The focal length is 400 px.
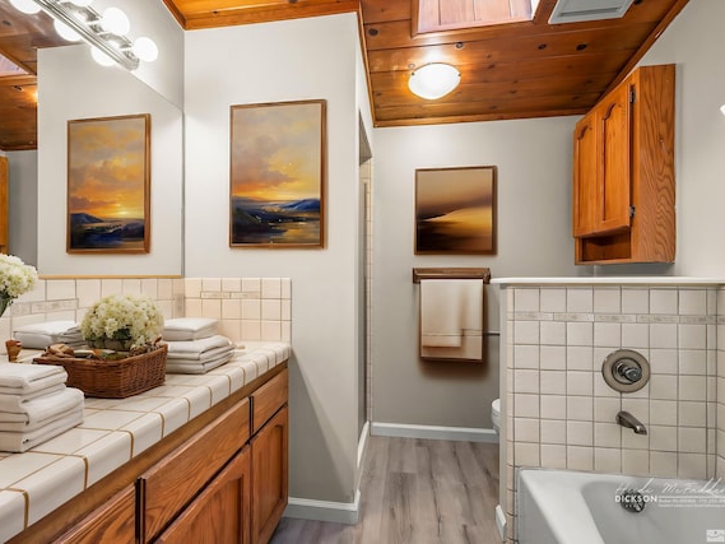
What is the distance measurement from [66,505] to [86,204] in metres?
1.13

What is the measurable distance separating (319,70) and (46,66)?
1062mm

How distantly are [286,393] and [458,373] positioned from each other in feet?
4.87

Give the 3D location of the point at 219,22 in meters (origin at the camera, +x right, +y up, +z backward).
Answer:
(-0.70, 1.22, -1.92)

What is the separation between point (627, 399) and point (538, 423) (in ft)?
1.13

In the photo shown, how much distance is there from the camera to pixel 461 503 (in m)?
2.05

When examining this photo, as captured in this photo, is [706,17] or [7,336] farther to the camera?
[706,17]

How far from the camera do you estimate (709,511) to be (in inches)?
53.8

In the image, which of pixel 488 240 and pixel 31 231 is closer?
pixel 31 231

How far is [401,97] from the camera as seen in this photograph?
260cm

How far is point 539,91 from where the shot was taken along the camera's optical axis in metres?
2.53

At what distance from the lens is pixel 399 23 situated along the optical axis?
76.1 inches

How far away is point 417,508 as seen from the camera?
2.00 m

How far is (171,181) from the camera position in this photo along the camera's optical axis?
186cm

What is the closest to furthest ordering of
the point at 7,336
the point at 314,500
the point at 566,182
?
the point at 7,336 → the point at 314,500 → the point at 566,182

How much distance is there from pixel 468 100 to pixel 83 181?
2.25 m

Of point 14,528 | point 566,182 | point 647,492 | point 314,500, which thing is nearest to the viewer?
point 14,528

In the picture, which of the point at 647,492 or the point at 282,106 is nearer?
the point at 647,492

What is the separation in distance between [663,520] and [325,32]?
7.76 ft

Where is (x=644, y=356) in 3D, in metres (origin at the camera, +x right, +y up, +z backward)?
(1.09, -0.33, -1.58)

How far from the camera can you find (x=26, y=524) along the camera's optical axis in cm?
55

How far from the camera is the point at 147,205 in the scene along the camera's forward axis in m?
1.72

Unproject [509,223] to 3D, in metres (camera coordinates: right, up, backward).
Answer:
(1.02, 0.34, -2.80)
